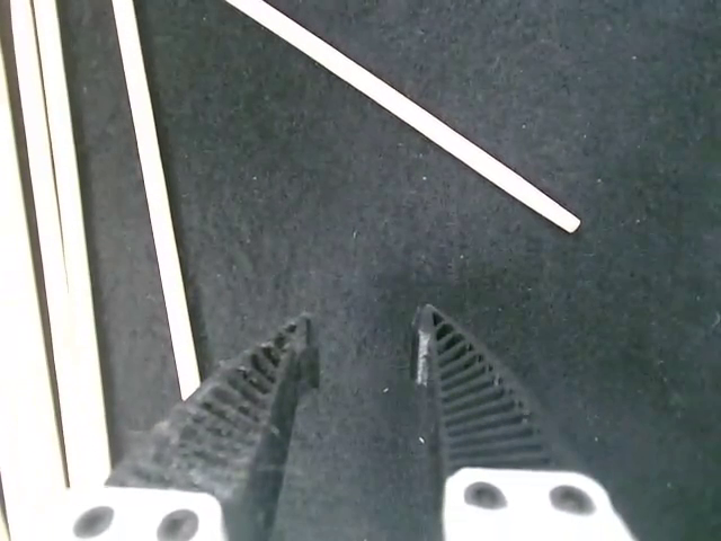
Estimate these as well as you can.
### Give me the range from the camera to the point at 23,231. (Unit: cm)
It's 16.1 centimeters away.

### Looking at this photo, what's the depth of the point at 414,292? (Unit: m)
Roughly 0.159 meters from the viewpoint.

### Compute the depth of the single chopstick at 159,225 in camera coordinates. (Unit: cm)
About 16.1 centimeters from the camera.

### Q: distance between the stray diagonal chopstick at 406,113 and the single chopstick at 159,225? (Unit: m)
They're about 0.085 meters apart.

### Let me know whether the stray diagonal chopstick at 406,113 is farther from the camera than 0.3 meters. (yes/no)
No

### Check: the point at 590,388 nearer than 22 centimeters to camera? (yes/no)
Yes

